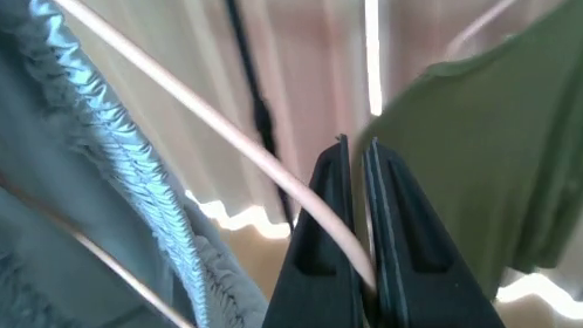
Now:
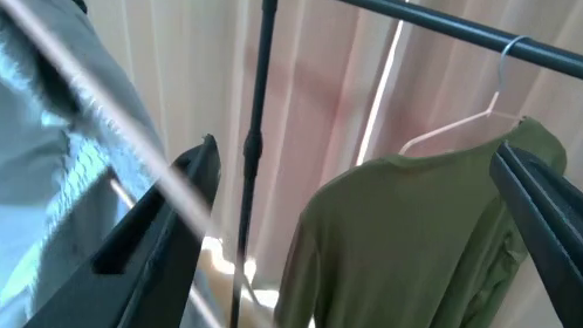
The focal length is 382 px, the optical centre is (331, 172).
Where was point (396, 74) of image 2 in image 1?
out of view
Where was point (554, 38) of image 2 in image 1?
out of view
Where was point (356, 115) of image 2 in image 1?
[354, 36]
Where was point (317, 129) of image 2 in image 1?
[316, 68]
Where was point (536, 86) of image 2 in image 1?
out of view
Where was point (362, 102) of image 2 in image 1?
[355, 19]
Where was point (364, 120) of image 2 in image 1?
[365, 38]
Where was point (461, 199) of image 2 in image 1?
[531, 91]
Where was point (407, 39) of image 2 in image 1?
out of view
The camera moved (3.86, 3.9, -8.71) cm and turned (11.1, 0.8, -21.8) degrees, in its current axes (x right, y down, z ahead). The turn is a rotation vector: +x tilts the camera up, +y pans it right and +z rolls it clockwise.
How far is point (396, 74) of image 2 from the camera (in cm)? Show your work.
In image 1: out of view, so can't triangulate
Depth by eye ≈ 70.2 cm
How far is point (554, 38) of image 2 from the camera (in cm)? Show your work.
In image 1: out of view, so can't triangulate
Depth by eye ≈ 56.1 cm
